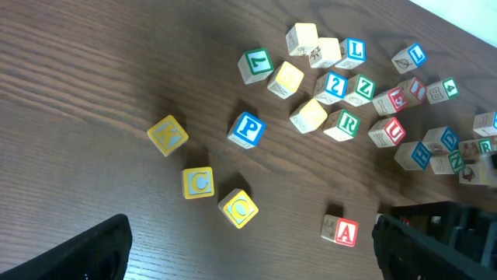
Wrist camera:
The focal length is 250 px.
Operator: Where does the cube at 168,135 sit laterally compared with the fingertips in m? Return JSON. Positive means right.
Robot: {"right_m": -0.082}
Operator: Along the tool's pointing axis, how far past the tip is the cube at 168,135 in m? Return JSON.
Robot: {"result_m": 0.159}
